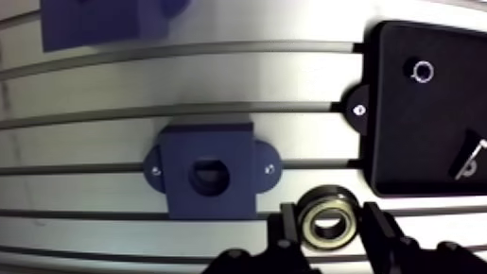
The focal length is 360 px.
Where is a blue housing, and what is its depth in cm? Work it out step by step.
Pixel: (180, 180)
Opposite edges: (143, 168), (282, 168)
Size in the image = 282 − 143 = 139 px
Physical size ≈ 11.8 cm
Depth = focal length × physical size / size in the image = 360 × 11.8 / 139 = 30.6 cm
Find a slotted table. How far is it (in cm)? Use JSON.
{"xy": [75, 133], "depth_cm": 29.7}
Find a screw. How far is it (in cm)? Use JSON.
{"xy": [470, 155], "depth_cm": 28.9}
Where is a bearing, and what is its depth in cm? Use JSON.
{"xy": [328, 200], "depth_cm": 17.3}
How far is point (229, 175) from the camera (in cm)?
29.3
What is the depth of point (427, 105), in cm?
28.4
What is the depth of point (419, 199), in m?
0.324
